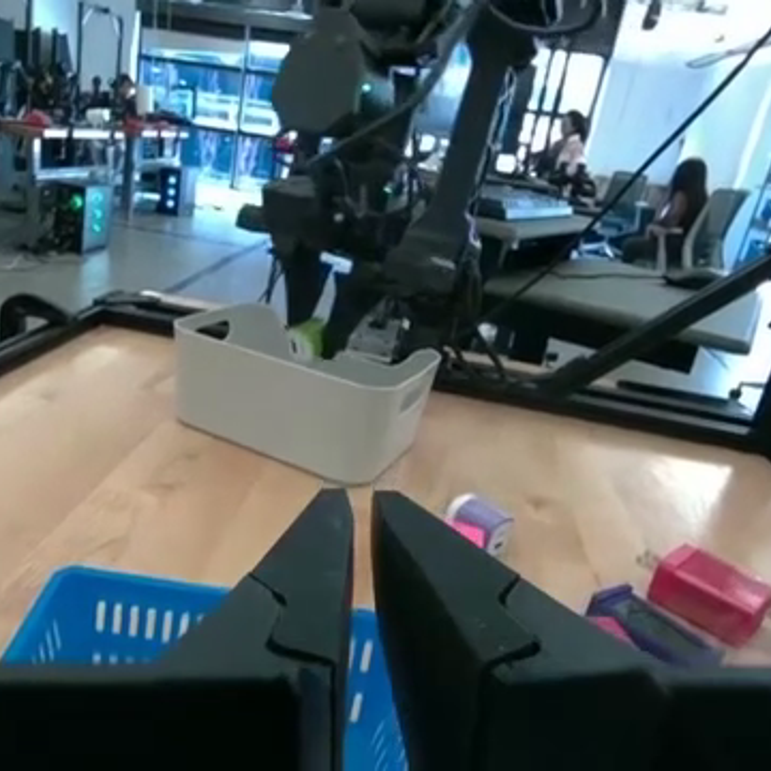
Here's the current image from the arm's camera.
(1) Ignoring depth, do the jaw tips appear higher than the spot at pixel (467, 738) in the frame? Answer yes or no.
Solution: Yes.
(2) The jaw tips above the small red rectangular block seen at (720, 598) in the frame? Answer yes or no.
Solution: Yes.
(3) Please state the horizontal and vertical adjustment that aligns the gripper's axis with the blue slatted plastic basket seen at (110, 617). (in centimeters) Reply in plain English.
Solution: Aligning the claw with the blue slatted plastic basket seen at (110, 617) in gripper coordinates takes 8.8 centimeters to the left and 13.2 centimeters down.
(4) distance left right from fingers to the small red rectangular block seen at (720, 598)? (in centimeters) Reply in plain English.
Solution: Centering the tool tip on the small red rectangular block seen at (720, 598) calls for a sideways translation of 23.7 centimeters to the right.
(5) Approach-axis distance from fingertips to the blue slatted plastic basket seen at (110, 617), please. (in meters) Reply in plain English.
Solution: The gripper's remaining advance to be level with the blue slatted plastic basket seen at (110, 617) is 0.143 meters.
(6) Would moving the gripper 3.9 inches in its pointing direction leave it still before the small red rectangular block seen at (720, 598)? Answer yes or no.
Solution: yes
